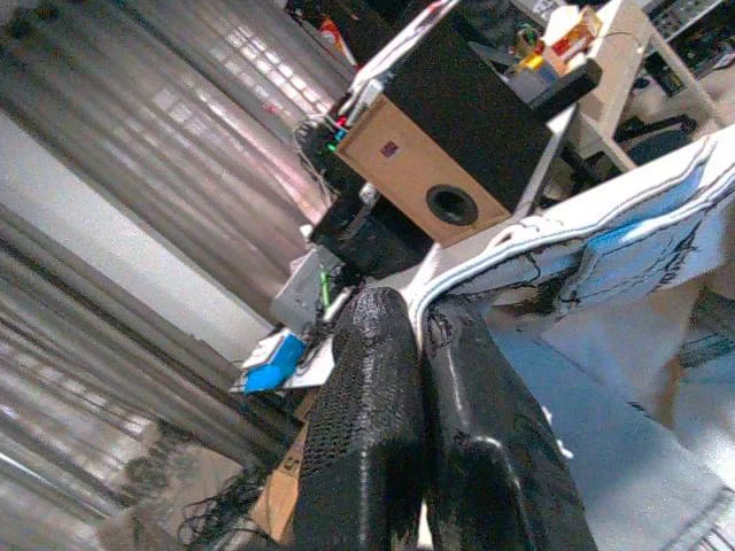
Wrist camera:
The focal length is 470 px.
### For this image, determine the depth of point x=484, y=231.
About 92.8 cm.

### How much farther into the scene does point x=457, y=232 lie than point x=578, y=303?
About 86.1 cm.

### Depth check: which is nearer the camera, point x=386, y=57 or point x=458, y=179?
Point x=458, y=179.

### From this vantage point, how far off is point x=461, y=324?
About 7.8 cm.

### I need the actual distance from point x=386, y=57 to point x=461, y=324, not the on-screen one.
About 136.3 cm.

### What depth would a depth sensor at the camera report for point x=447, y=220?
About 96.8 cm.

